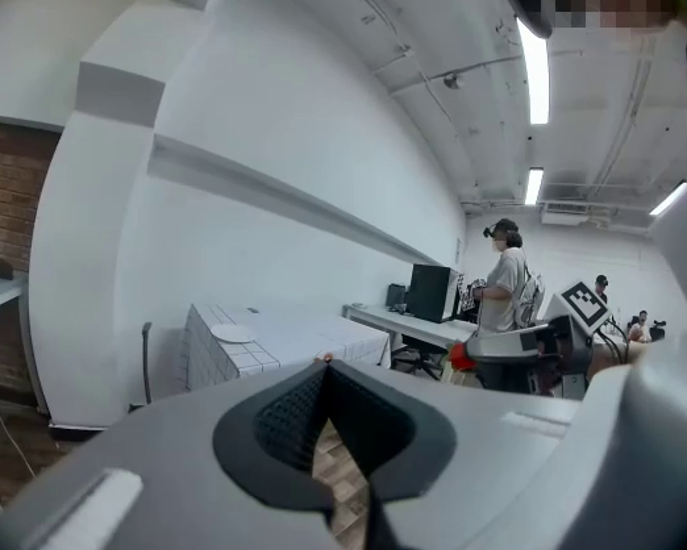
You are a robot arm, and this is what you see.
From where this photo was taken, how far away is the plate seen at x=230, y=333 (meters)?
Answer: 0.58 m.
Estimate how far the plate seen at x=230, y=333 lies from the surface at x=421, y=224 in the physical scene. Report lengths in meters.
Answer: 2.31 m.
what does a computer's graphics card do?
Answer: it does the calculations needed to draw images and video on the screen.
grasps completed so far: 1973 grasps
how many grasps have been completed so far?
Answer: 1973 grasps
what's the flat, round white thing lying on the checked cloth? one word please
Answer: plate
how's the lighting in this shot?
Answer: the room is brightly lit by long white ceiling lights.
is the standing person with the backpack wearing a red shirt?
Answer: no, their shirt is a light grey or white colour.
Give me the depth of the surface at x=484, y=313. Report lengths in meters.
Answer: 1.46 m.
